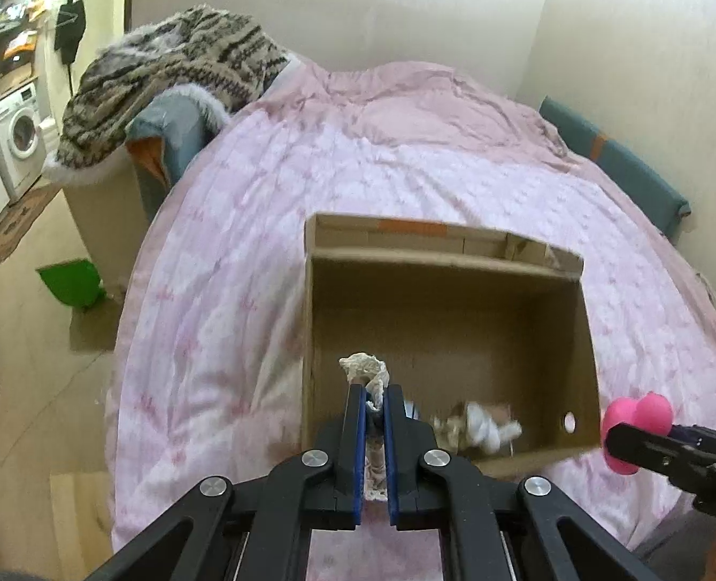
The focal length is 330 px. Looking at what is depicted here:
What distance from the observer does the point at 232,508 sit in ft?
0.207

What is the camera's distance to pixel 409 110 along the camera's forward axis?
1.122m

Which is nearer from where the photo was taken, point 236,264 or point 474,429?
point 474,429

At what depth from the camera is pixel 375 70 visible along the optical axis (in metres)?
1.227

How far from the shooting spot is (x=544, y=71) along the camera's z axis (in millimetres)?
1265

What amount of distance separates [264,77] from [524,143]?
97.2 cm

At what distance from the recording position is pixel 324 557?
0.218 m

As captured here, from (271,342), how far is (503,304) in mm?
272

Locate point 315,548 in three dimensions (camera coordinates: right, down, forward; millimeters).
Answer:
(-41, 227, 223)

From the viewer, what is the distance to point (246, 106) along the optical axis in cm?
65.8

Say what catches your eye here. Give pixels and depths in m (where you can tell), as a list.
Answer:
- green bin (69, 282)
- pink quilt (249, 274): 0.419 m
- teal cushion (618, 172): 0.913 m
- white crumpled cloth (488, 427): 0.282 m
- patterned knit blanket (173, 67): 0.453 m
- beige scrunchie (362, 368)

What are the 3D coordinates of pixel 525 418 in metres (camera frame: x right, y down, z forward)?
(0.194, 0.148, 0.326)

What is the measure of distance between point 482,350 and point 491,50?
1.754 metres

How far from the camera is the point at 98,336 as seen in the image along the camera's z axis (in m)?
0.820

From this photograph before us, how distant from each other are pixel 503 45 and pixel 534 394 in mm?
1835

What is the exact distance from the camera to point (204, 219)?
1.374ft

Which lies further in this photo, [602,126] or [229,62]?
[602,126]

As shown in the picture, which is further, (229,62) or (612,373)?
(229,62)
